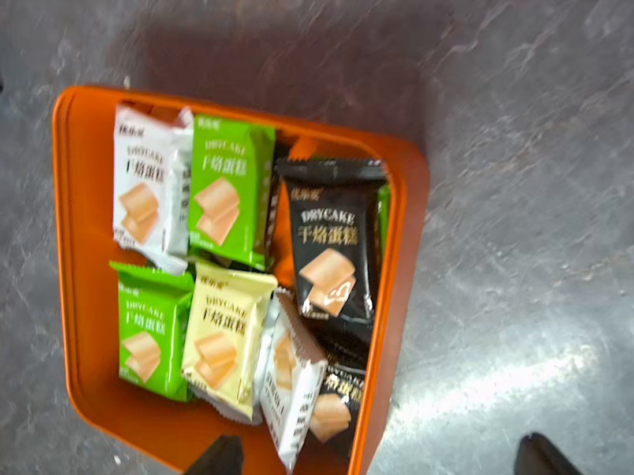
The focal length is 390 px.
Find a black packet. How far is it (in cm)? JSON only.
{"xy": [332, 184], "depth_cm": 19.0}
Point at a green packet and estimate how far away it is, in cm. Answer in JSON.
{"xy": [155, 295], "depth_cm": 23.3}
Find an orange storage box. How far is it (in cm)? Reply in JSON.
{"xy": [170, 430], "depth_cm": 23.9}
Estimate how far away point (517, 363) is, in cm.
20.4
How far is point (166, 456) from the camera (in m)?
0.226
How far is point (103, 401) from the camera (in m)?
0.246
